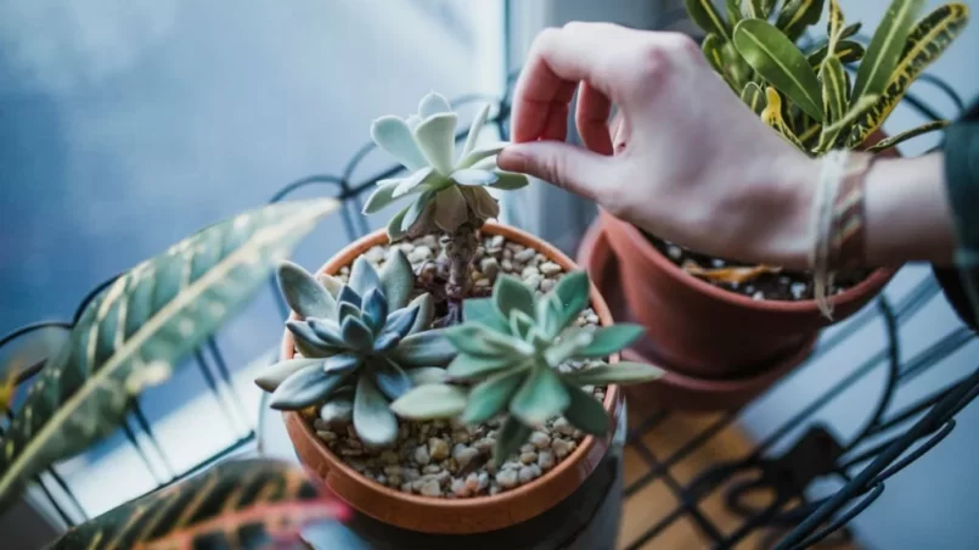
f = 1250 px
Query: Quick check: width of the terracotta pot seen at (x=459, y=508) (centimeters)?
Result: roughly 13.4 cm
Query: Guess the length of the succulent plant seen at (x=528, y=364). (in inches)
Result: Roughly 3.9 in.
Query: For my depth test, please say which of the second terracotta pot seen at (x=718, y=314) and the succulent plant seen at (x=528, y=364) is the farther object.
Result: That would be the second terracotta pot.
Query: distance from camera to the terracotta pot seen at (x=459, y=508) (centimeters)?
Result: 52.4 cm or so.
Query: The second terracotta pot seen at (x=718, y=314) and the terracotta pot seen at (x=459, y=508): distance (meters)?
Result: Roughly 0.214 m.
